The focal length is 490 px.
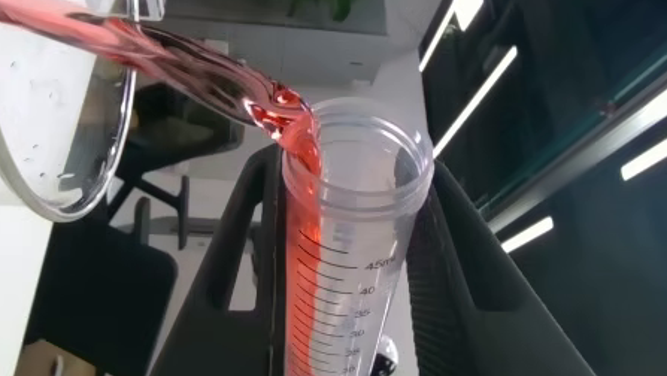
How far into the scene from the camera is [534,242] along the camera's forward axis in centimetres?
436.1

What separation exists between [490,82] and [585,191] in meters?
1.440

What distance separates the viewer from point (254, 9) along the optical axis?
10.325 feet

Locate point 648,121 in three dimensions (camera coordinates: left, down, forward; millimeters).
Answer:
(-1920, -406, 3049)

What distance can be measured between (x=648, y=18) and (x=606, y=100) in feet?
2.033

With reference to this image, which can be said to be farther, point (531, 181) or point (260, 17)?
point (531, 181)

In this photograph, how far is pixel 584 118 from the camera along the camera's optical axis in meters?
3.465

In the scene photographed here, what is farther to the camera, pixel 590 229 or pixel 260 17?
pixel 590 229

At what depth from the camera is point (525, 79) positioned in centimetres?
436.5

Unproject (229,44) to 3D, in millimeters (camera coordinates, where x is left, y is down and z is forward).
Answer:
(723, -993, 3297)

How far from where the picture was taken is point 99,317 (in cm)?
80.5

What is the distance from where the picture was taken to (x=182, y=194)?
1.358m

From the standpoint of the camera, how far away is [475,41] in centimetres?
512.3

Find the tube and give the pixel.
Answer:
(346, 255)

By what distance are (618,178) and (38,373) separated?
3743 millimetres

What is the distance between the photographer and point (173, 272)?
821mm

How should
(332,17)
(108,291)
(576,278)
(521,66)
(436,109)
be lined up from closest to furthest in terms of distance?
1. (108,291)
2. (332,17)
3. (576,278)
4. (521,66)
5. (436,109)

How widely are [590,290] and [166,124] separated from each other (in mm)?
3295
